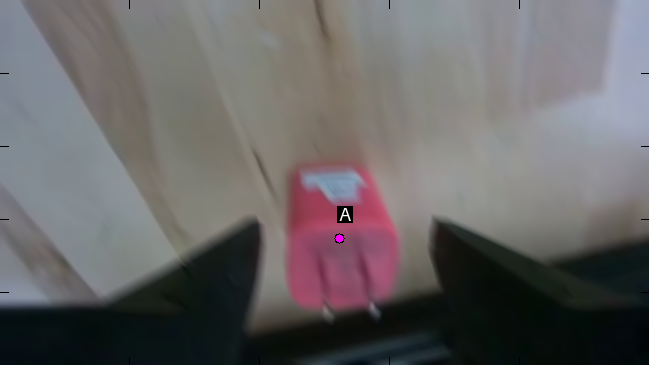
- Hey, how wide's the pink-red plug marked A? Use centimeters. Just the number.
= 3.3
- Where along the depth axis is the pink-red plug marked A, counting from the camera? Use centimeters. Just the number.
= 9.6
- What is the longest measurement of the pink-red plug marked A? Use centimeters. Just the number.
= 5.3
